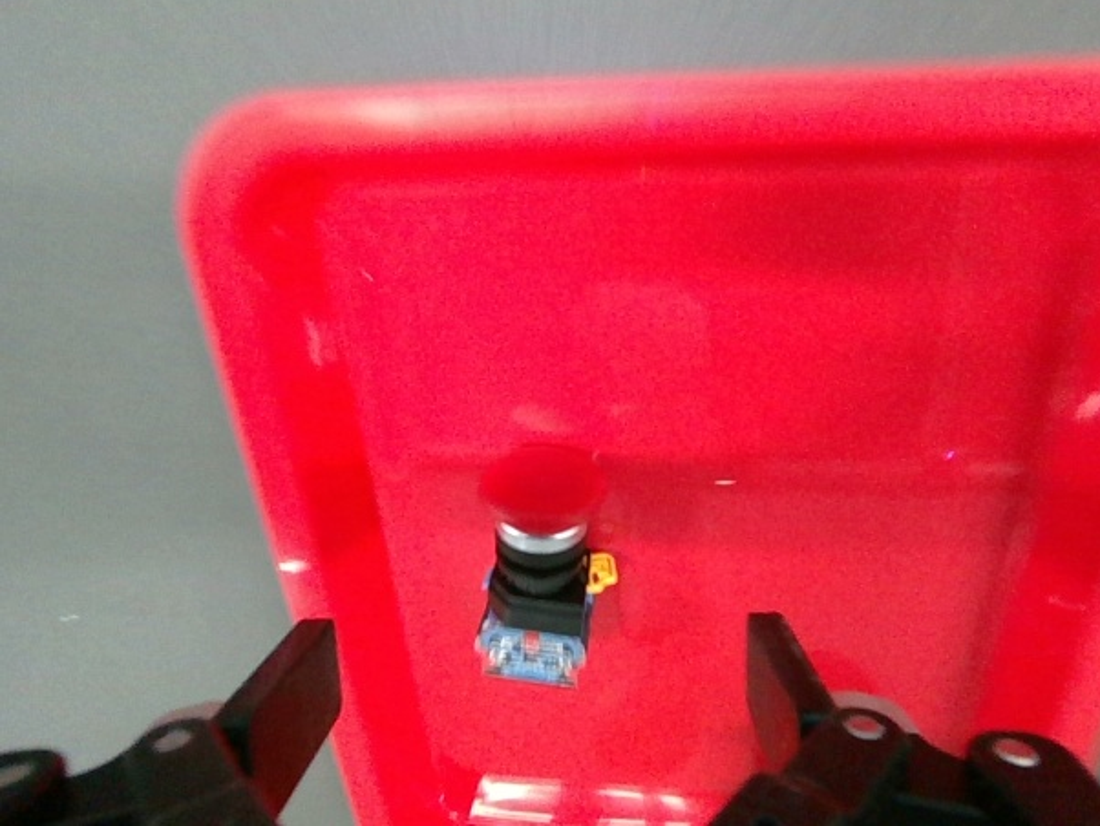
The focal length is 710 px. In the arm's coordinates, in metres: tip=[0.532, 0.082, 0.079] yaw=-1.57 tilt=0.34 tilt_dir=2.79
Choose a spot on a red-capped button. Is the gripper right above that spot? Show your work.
Red-capped button: pixel (541, 488)
Where the gripper would land: (580, 516)
Offset right in the image ~ -0.015 m
Offset up in the image ~ 0.000 m
Image right, in the arm's axes = (cos(yaw), sin(yaw)) = (cos(-1.57), sin(-1.57)) = (0.001, -1.000)
Image up, in the arm's axes = (-sin(yaw), cos(yaw)) = (1.000, 0.001)
Move = offset right * image right + offset up * image up = -0.015 * (0.001, -1.000) + 0.000 * (1.000, 0.001) = (0.000, 0.015) m
Target = tip + move = (0.532, 0.082) + (0.000, 0.015) = (0.532, 0.097) m
Distance to move = sqrt(0.000**2 + 0.015**2) = 0.015 m
Lined up (within 0.02 m)? 0.015 < 0.02, so yes
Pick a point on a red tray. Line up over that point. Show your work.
Red tray: pixel (843, 315)
Where the gripper would land: (580, 516)
Offset right in the image ~ 0.076 m
Offset up in the image ~ 0.060 m
Image right, in the arm's axes = (cos(yaw), sin(yaw)) = (cos(-1.57), sin(-1.57)) = (0.001, -1.000)
Image up, in the arm's axes = (-sin(yaw), cos(yaw)) = (1.000, 0.001)
Move = offset right * image right + offset up * image up = 0.076 * (0.001, -1.000) + 0.060 * (1.000, 0.001) = (0.060, -0.076) m
Target = tip + move = (0.532, 0.082) + (0.060, -0.076) = (0.592, 0.006) m
Distance to move = sqrt(0.060**2 + (-0.076)**2) = 0.097 m
Already lined up (within 0.02 m)? 0.097 >= 0.02, so no
